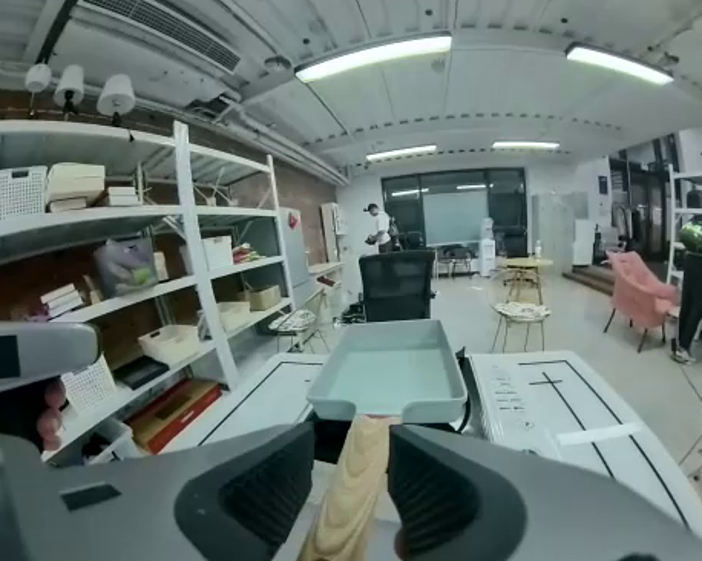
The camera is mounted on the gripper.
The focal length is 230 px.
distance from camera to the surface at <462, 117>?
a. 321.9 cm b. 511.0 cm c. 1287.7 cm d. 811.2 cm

a. 321.9 cm

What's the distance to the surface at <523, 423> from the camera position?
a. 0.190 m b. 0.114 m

a. 0.190 m

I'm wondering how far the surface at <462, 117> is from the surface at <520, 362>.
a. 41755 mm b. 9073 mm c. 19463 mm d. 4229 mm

d. 4229 mm

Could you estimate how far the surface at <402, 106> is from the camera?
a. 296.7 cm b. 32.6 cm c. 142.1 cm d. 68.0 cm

a. 296.7 cm

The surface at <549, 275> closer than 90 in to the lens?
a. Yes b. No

b. No

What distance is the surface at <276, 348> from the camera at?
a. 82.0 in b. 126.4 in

a. 82.0 in

